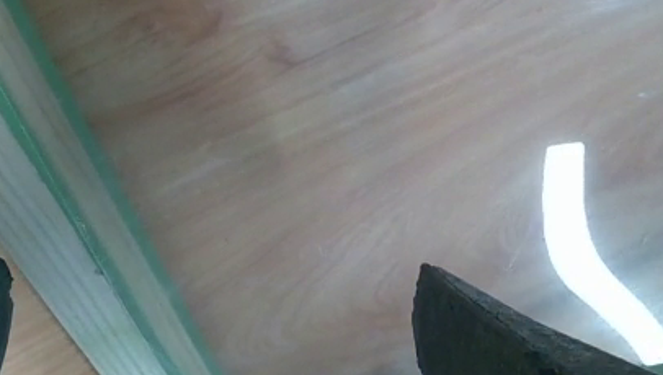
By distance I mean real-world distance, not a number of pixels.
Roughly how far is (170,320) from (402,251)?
0.234 ft

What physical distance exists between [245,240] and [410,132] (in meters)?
0.050

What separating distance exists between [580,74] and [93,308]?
14.0 cm

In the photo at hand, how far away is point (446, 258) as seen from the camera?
0.225m

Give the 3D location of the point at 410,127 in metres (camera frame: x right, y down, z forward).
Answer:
(0.019, -0.015, 0.185)

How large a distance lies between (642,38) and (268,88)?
0.106 metres

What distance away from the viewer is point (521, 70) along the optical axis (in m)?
0.189

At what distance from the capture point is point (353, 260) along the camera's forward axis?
0.679 ft

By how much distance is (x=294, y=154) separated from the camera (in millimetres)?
173

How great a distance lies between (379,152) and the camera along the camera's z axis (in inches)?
7.30

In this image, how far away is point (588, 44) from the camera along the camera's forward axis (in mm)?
194

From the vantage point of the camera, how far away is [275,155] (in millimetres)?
171

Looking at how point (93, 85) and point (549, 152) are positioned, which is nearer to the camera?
point (93, 85)

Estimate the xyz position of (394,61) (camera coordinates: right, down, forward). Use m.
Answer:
(0.014, -0.030, 0.170)

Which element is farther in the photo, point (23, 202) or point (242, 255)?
point (242, 255)

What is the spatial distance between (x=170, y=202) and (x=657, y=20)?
0.445 ft

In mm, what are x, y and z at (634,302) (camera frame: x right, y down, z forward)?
(115, 45, 294)

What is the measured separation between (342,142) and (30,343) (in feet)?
0.312

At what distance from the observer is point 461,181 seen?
8.10 inches

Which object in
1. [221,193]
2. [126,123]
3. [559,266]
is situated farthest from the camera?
[559,266]

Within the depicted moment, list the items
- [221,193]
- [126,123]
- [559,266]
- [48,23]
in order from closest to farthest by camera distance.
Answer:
1. [48,23]
2. [126,123]
3. [221,193]
4. [559,266]

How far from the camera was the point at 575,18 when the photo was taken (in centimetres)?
18.6
